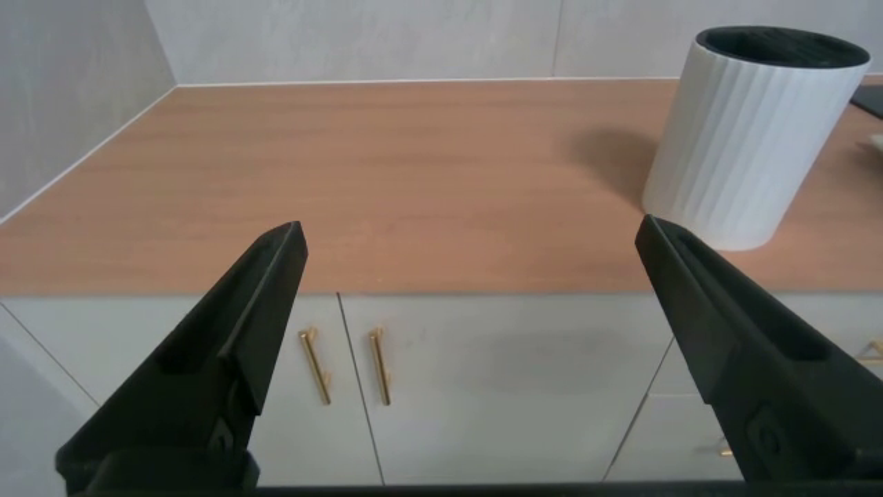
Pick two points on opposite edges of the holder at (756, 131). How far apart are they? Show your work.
Real size ≈ 14.4 cm
Edges: (677, 90), (813, 161)
Size in the image = √((813 - 677)² + (161 - 90)²) = 153 px
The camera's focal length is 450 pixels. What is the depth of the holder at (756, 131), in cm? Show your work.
Depth = focal length · real size / size in the image = 450 · 14.4 / 153 = 42.4 cm
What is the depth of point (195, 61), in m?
0.906
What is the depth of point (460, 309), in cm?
50.5
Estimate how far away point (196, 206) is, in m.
0.578
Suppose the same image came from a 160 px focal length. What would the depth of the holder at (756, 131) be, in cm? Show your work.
Depth = focal length · real size / size in the image = 160 · 14.4 / 153 = 15.1 cm
